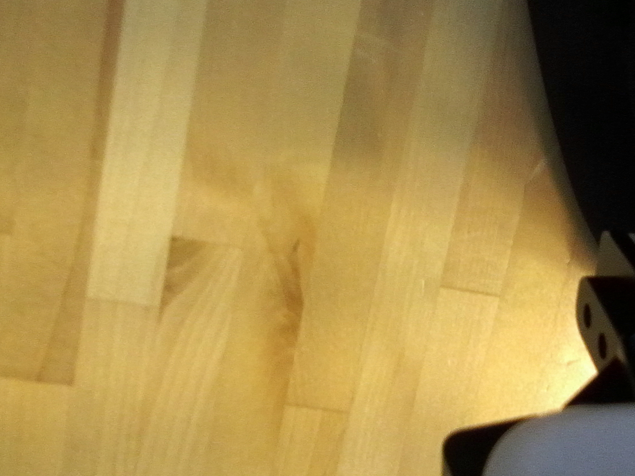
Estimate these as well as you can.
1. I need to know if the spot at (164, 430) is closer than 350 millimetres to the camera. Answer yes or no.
Yes
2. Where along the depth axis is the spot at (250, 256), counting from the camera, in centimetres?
25.6 centimetres
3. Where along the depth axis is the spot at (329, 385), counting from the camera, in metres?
0.266 metres
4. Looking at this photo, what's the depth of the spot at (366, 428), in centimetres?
27.0 centimetres
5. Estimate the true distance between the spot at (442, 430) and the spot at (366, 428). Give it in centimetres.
3.5 centimetres
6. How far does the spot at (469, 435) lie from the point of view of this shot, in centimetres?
10.4 centimetres
